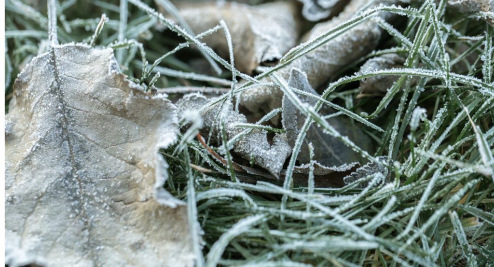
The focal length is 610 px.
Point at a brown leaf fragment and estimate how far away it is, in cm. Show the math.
Pixel: (244, 143)
Edge pixels: (183, 97), (284, 162)
Apparent size = √((284 - 183)² + (162 - 97)²) = 120 px
Actual size ≈ 5.0 cm
Distance = focal length × actual size / apparent size = 610 × 5.0 / 120 = 25.4 cm
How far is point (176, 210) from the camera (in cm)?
22.1
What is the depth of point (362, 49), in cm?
30.2
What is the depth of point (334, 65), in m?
0.301
